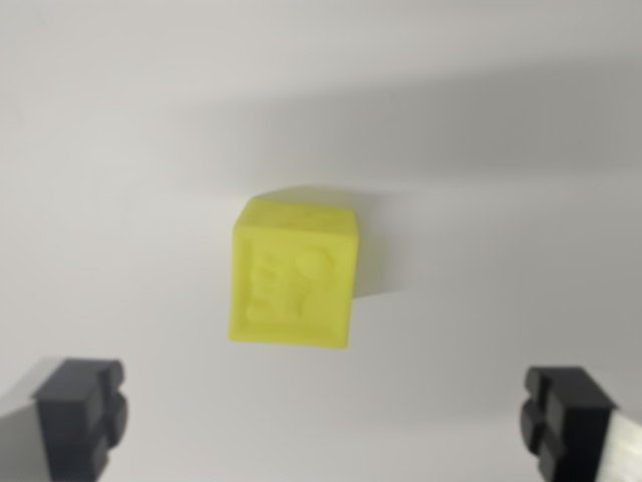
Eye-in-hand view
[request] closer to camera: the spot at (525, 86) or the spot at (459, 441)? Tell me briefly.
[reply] The spot at (525, 86) is closest.
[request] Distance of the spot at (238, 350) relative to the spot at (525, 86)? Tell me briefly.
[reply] About 204mm.
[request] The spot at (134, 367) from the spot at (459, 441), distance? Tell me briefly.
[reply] About 194mm, straight-line.
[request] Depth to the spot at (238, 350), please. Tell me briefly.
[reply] It's roughly 287mm from the lens.
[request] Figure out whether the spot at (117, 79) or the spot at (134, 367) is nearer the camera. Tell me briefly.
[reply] The spot at (117, 79).
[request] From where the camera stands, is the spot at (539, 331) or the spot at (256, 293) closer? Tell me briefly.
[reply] Closer: the spot at (256, 293)
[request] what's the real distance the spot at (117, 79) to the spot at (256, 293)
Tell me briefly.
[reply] About 125mm.
